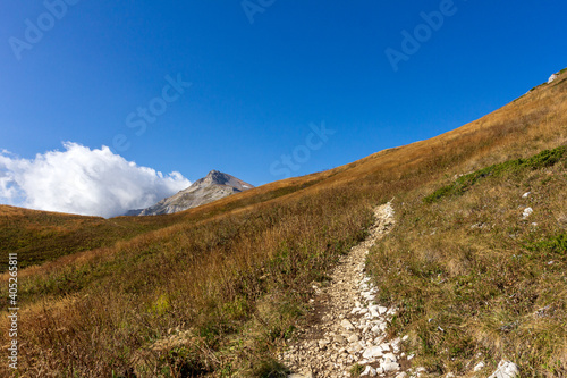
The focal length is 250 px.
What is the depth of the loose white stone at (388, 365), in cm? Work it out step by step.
Endpoints: (380, 366), (399, 364)
Physical span ≈ 29.4 cm
Span in pixels = √((399 − 380)² + (366 − 364)²) = 19 px
Distance from the camera = focal length × physical span ÷ span in pixels = 250 × 29.4 ÷ 19 = 386.8 cm
